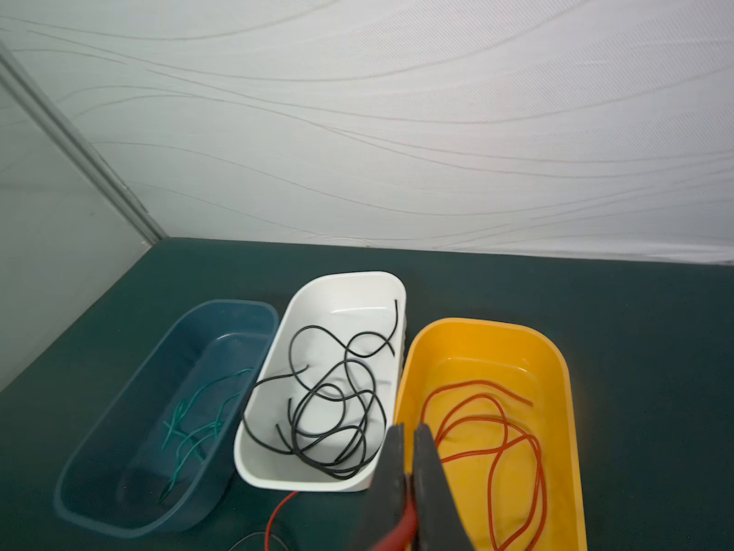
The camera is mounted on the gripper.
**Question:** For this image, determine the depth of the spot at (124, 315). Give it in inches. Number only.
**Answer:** 24.7

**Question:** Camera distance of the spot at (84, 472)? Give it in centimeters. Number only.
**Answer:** 37.8

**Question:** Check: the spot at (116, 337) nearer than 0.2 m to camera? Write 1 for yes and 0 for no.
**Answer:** 0

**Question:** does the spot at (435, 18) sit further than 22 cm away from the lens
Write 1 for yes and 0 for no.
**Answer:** 1

